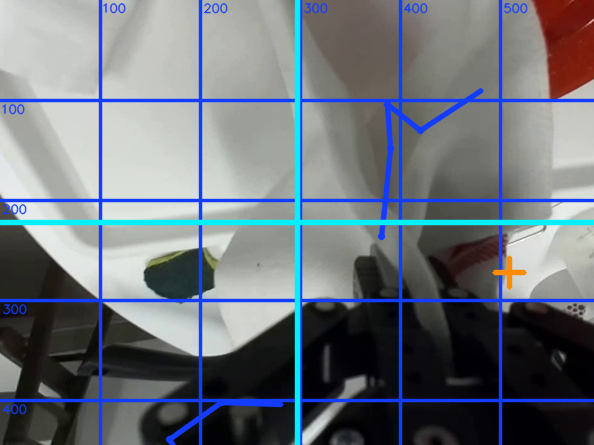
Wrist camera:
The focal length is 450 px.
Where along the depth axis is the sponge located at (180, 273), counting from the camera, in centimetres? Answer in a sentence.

From the viewpoint of this photo, the sponge located at (180, 273) is 41.0 cm away.

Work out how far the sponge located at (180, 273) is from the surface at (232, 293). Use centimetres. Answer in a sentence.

The surface at (232, 293) lies at a distance from the sponge located at (180, 273) of about 22.1 cm.

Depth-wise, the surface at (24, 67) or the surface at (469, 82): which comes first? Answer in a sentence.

Between the surface at (24, 67) and the surface at (469, 82), the one more in the foreground is the surface at (469, 82).

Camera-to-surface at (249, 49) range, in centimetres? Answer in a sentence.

From the viewpoint of this photo, the surface at (249, 49) is 28.0 cm away.

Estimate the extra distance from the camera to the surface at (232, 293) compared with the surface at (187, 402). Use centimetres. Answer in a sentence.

Along the optical axis, the surface at (232, 293) lies beyond the surface at (187, 402) by 11.5 cm.

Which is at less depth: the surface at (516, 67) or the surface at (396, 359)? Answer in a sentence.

When the surface at (516, 67) and the surface at (396, 359) are compared by distance to the camera, the closer is the surface at (396, 359).

